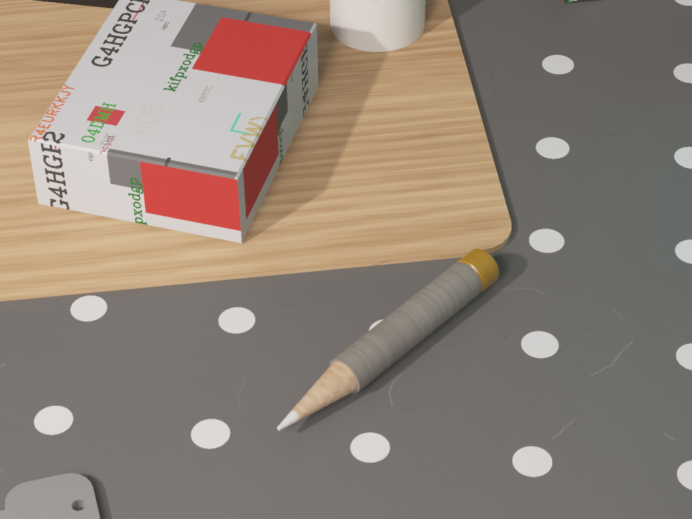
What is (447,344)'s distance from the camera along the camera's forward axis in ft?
1.869

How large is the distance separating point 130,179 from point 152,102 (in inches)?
1.16

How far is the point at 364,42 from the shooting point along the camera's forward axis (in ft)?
2.202

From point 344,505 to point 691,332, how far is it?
0.413 feet

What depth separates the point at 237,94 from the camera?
610 millimetres

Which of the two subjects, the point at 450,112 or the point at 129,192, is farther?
the point at 450,112

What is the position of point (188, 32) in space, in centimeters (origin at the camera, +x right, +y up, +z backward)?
(-5.4, 7.8, -63.5)

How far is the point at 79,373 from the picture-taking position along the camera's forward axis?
0.562 meters

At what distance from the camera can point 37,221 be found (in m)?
0.609

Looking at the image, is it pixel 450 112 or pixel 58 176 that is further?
pixel 450 112

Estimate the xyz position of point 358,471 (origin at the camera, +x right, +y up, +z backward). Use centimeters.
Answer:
(0.4, -6.1, -53.3)

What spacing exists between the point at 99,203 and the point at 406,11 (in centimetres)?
13.7

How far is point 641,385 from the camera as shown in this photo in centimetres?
55.6

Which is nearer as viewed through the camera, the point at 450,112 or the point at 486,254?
the point at 486,254

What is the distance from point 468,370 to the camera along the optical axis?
0.562 meters

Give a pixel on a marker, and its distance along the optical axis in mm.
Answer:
[398,333], 557 mm

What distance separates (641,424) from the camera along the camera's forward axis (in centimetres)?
54.5

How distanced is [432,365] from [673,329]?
0.250ft
